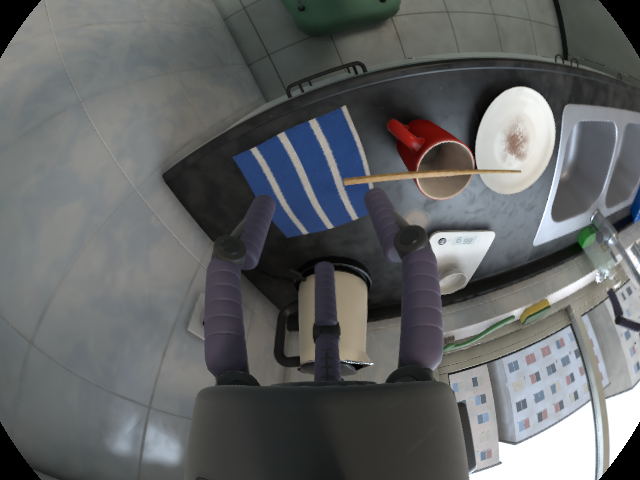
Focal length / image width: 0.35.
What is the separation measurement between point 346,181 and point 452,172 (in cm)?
12.2

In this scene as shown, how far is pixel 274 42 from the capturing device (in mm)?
702

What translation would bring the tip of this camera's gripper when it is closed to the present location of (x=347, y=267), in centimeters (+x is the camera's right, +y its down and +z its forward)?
(5.7, 6.0, 33.4)

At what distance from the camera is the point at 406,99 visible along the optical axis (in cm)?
24.2

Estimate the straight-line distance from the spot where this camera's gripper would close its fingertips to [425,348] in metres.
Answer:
0.090

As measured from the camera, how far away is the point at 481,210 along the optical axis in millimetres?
356

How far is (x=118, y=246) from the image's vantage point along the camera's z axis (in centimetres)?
23.5

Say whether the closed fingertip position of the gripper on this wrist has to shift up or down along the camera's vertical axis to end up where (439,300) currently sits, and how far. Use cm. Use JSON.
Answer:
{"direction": "down", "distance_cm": 2.2}

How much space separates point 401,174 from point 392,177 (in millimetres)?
11

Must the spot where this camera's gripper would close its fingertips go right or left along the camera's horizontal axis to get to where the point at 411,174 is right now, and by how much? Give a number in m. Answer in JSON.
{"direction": "right", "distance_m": 0.097}

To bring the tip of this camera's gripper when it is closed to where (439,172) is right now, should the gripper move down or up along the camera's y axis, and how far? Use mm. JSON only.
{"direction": "up", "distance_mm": 72}

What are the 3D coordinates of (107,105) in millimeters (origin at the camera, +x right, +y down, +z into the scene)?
(-371, -235, 205)

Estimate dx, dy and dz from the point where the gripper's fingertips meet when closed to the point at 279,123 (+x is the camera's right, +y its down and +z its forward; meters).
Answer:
(-0.058, -0.161, 0.148)

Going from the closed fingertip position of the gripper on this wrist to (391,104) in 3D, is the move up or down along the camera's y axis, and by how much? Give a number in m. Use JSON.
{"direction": "up", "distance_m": 0.180}

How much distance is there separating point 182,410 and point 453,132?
0.622 metres

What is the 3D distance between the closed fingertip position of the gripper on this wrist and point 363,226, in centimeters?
28.6

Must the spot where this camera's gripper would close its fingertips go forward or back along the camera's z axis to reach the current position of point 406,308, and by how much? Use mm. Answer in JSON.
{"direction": "back", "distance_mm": 66}

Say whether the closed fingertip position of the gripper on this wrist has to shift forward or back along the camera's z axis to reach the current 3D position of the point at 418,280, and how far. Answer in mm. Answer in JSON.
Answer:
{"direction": "back", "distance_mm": 63}

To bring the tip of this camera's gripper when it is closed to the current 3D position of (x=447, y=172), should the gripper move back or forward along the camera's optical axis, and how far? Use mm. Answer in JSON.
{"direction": "forward", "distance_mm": 80}

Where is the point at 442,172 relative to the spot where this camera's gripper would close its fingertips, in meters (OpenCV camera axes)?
(0.134, -0.072, 0.081)
